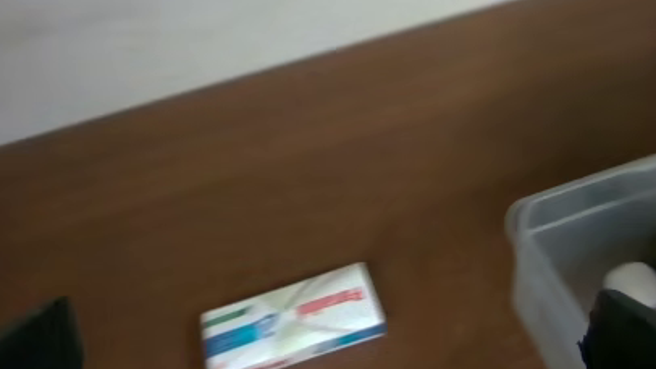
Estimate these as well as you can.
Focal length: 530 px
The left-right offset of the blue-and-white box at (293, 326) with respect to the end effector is 31 millimetres to the left.
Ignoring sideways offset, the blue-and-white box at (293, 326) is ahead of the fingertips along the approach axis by 201 millimetres.
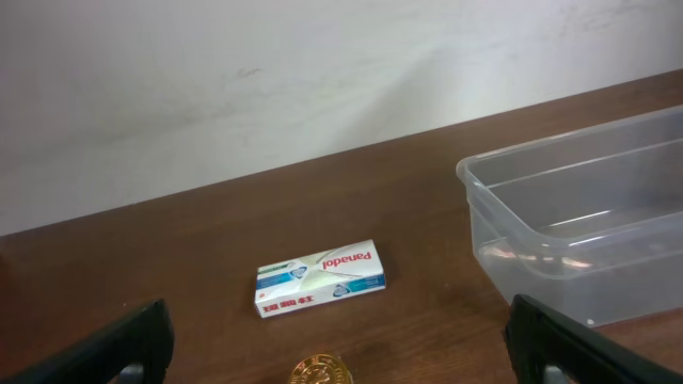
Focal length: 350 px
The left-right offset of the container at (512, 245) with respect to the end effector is 121 millimetres to the right.
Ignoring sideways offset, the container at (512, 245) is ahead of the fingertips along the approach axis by 133 millimetres.
